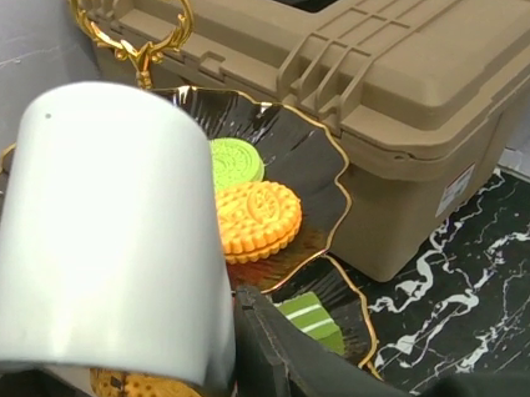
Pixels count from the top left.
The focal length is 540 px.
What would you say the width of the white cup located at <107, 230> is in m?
0.048 meters
